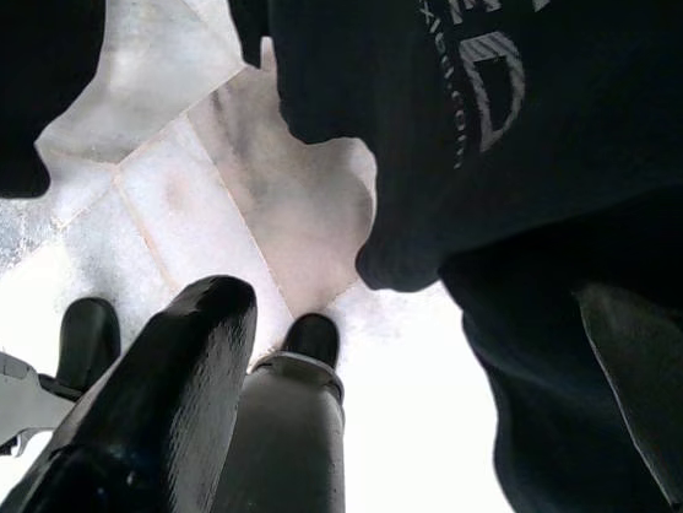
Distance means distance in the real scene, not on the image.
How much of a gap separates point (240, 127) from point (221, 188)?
83 millimetres

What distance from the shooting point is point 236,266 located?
2.052 feet

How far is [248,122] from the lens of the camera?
24.67 inches

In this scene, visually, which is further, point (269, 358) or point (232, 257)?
point (232, 257)

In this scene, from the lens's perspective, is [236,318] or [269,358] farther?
[269,358]

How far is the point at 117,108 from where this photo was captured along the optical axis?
0.622m

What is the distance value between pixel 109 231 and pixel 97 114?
0.149 meters

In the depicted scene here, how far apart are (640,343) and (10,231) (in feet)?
2.317

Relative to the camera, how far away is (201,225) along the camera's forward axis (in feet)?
2.049

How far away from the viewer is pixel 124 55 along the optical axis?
0.625m

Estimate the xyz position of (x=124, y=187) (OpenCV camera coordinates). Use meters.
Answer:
(-0.274, -0.088, 0.621)

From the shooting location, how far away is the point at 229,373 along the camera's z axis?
0.085 meters

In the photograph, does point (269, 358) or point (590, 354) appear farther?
point (269, 358)

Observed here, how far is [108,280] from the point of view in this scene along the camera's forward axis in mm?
622

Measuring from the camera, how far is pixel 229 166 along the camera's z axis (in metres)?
0.626

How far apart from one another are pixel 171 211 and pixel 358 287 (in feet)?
0.839

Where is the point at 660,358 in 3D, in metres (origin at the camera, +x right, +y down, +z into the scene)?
(0.051, 0.016, 0.078)
